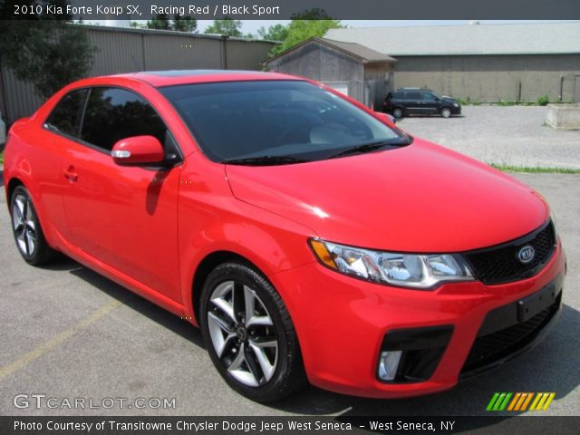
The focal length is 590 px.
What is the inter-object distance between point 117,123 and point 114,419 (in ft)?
6.59

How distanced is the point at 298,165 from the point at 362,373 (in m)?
1.20

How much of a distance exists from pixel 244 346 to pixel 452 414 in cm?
110

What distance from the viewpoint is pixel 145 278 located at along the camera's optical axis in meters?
3.74

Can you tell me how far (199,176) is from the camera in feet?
10.7

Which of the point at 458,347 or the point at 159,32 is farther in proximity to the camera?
the point at 159,32

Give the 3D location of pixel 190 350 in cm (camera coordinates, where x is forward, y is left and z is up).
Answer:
(369, 62, -82)

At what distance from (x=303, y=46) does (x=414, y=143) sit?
32.1 metres

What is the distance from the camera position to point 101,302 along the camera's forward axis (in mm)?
4500

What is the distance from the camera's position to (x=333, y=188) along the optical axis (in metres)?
2.96

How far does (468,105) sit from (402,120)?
13.9 m

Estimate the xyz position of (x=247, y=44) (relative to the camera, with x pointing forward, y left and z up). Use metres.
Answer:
(44.62, 3.17, 12.98)

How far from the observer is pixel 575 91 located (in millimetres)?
45250

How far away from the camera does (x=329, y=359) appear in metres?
2.65

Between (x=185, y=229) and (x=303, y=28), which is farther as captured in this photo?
(x=303, y=28)

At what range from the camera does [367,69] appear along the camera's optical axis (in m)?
34.2

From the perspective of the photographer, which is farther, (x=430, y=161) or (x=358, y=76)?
(x=358, y=76)

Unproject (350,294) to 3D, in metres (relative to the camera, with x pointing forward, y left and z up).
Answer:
(2.56, -0.26, -0.33)

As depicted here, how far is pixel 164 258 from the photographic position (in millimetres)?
3496

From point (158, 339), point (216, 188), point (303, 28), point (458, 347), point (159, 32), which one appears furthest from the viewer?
point (303, 28)

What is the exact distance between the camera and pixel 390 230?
2664mm

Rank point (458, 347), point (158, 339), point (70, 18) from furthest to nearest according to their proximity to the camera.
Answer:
point (70, 18) → point (158, 339) → point (458, 347)

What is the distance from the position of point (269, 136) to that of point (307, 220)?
3.42 feet
